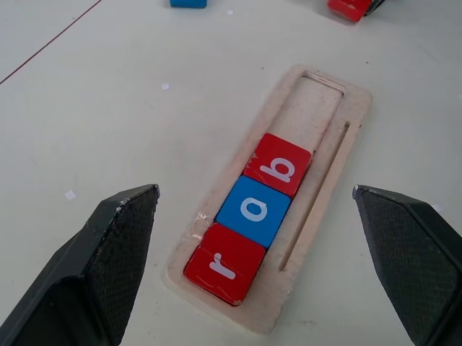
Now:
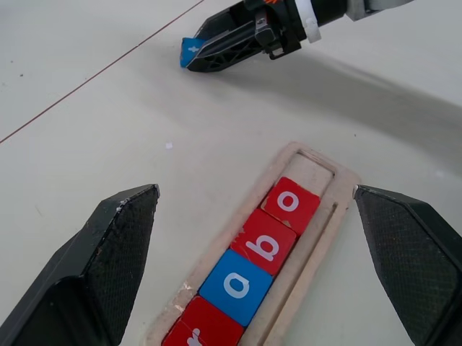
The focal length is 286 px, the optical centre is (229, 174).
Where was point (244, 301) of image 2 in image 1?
[263, 224]
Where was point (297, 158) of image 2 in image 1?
[303, 81]
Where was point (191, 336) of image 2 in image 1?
[213, 260]
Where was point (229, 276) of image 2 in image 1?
[245, 201]
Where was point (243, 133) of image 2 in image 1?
[243, 60]
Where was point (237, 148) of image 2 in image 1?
[239, 76]
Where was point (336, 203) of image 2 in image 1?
[348, 123]
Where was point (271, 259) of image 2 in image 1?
[287, 180]
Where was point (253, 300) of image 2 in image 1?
[272, 221]
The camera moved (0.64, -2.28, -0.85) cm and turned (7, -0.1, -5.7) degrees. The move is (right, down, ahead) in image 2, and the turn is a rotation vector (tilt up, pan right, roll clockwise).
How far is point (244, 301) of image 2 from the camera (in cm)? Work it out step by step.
Same point in image 1: (263, 224)
Lens distortion: small
Without the rotation = (263, 224) rotated by (-7, 0.1, 5.7) degrees = (257, 264)
Shift in y = 264 − 301 = -37 px
Pixels from centre = 264 − 174 = 90 px
Depth = (focal length × move down − pixels from centre × move ahead) / shift = (286 × (-2.28) − 90 × (-0.85)) / (-37) = (-652.08 − (-76.5)) / (-37) = -575.58 / (-37) = 15.6 cm
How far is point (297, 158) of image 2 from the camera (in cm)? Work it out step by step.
Same point in image 1: (303, 81)
Lens distortion: small
Without the rotation = (303, 81) rotated by (-7, 0.1, 5.7) degrees = (308, 126)
Shift in y = 126 − 158 = -32 px
Pixels from centre = 126 − 174 = -48 px
Depth = (focal length × move down − pixels from centre × move ahead) / shift = (286 × (-2.28) − (-48) × (-0.85)) / (-32) = (-652.08 − 40.8) / (-32) = -692.88 / (-32) = 21.7 cm
